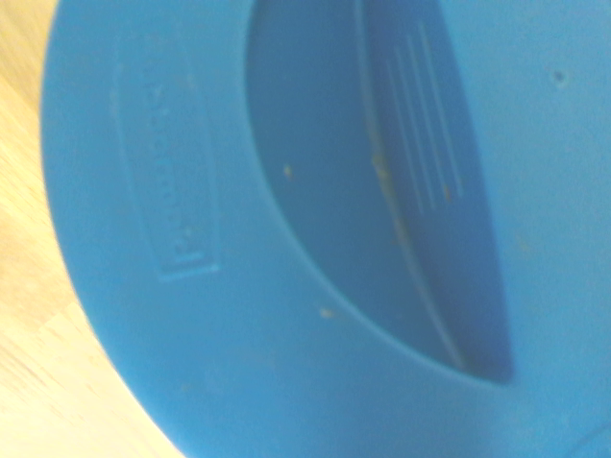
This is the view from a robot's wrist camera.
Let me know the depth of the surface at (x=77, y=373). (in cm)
Approximately 41.6 cm.
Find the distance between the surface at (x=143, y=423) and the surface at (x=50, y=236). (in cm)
Approximately 16.2 cm.
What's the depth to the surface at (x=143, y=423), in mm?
Approximately 444 mm.
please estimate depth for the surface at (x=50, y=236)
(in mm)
Approximately 381 mm.
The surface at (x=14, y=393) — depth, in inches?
Approximately 16.1 in.
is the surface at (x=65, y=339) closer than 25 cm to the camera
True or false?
False.
